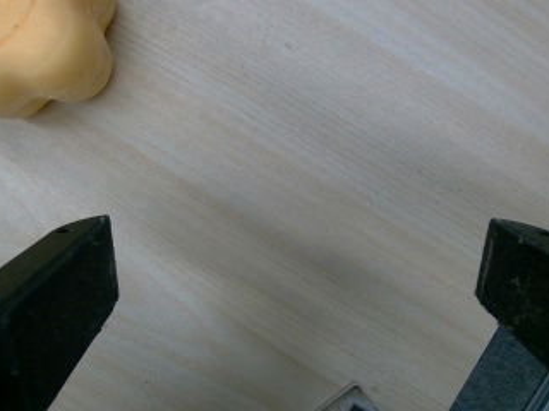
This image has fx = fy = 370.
Of pixel [50, 345] and pixel [205, 297], the one sitting further away is pixel [205, 297].
Looking through the camera, pixel [119, 360] is about 142 mm away.
The distance of pixel [355, 59] from pixel [50, 345] is about 133 mm.
The range from the camera to pixel [407, 197] is 144 mm.
The photo places pixel [127, 314] at a depth of 141 mm.
The distance from the camera to pixel [355, 59] comes out to 143 mm.
The range from the camera to pixel [72, 394] is 141 mm.
